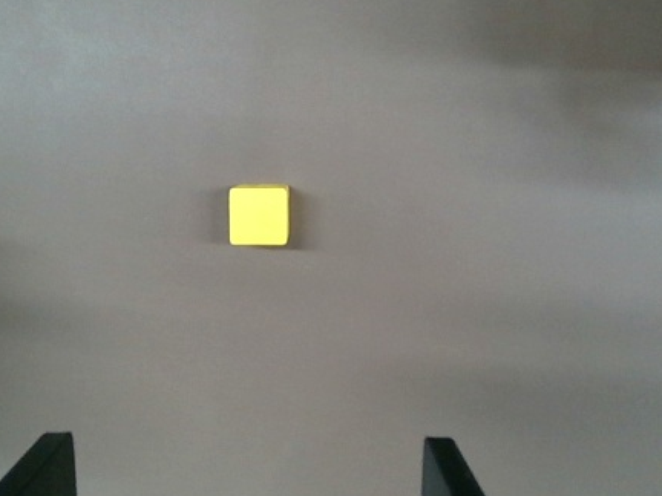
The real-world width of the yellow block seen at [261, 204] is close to 5.0 cm.
